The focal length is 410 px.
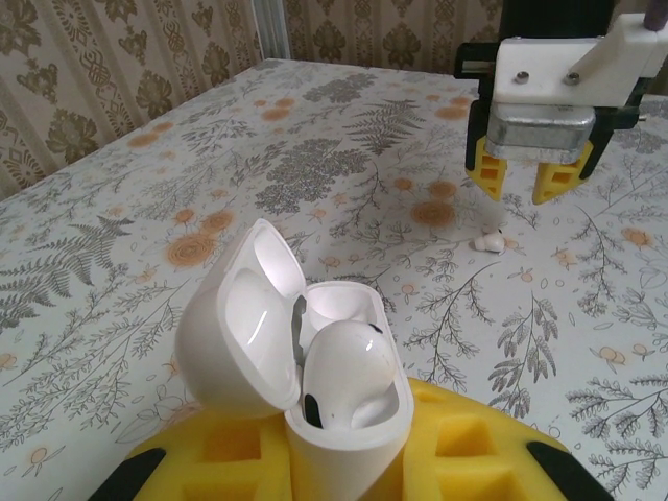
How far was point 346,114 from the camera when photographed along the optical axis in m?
0.549

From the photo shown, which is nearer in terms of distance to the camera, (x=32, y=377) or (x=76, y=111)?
(x=32, y=377)

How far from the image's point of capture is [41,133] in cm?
48.5

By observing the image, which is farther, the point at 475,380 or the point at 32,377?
the point at 32,377

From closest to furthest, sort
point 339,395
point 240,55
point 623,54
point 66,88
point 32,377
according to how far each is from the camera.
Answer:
point 339,395
point 623,54
point 32,377
point 66,88
point 240,55

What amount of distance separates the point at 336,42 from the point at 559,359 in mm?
678

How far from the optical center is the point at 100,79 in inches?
20.95

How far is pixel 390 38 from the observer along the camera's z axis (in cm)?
68.6

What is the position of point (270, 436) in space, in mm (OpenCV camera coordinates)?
(-11, 30, 64)

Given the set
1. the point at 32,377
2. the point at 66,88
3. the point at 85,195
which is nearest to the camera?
the point at 32,377

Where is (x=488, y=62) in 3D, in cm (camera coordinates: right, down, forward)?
(8.6, -10.7, 22.8)

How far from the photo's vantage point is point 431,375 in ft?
0.821

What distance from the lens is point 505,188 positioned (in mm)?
390

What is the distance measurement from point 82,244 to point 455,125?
42.8 centimetres

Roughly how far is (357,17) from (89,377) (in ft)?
2.211

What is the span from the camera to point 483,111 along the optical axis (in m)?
0.240

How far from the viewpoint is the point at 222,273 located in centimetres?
6.9

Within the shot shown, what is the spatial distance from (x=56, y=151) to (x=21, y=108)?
0.060m

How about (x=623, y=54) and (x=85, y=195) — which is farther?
(x=85, y=195)

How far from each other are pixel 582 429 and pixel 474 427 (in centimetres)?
19.7

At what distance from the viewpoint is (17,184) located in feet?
1.564

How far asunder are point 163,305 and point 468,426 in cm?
29.2

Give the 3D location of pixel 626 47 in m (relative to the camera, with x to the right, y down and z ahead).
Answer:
(0.107, -0.075, 0.148)
